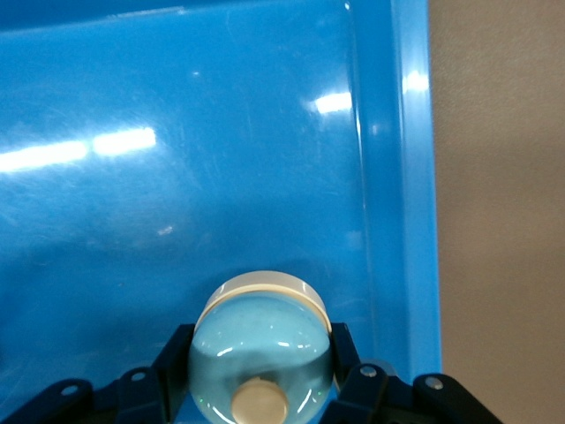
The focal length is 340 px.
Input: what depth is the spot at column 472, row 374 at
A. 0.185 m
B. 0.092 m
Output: A. 0.185 m
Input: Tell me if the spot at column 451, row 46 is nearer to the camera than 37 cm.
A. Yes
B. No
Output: A. Yes
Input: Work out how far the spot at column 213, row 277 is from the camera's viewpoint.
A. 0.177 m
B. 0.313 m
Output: A. 0.177 m
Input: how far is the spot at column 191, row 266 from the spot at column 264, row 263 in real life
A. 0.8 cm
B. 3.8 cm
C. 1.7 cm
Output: B. 3.8 cm
